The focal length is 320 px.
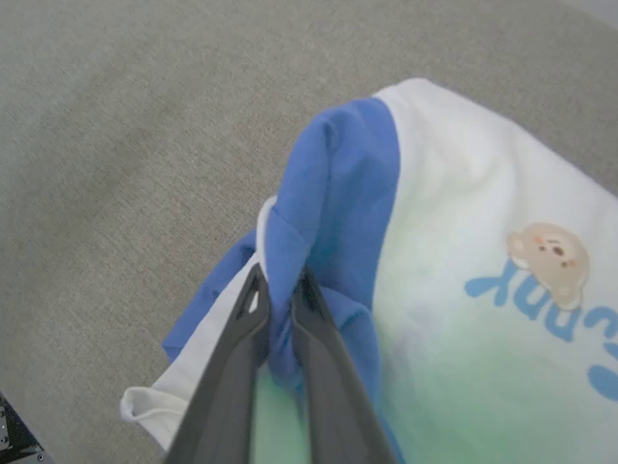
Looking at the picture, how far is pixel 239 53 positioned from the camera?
20.1 cm

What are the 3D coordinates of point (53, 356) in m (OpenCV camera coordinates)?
(-0.133, 0.065, 0.151)

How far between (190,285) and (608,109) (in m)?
0.267

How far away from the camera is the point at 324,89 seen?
0.190m

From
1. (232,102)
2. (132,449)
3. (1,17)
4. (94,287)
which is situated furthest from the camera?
(1,17)

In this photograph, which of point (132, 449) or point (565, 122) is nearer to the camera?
point (132, 449)

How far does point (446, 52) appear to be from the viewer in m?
0.204

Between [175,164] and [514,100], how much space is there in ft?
0.669

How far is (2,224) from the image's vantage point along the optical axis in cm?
17.2

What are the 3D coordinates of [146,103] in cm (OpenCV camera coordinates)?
(-10.4, -8.2, 19.2)

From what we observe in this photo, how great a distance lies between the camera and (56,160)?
0.601 feet

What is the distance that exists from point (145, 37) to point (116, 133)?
7.9cm

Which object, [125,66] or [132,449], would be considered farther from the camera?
[125,66]

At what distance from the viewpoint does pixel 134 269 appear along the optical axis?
16.1cm

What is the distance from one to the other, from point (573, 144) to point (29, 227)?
1.050ft

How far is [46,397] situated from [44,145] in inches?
5.93

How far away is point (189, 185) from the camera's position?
0.569 feet

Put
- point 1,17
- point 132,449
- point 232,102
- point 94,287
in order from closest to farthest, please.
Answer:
point 132,449, point 94,287, point 232,102, point 1,17

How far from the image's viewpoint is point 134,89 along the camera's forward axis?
0.642 ft

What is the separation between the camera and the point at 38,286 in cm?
16.2

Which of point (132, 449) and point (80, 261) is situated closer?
point (132, 449)

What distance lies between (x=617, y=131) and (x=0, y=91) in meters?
0.408

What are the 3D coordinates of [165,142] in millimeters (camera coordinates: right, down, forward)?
(-86, -54, 183)
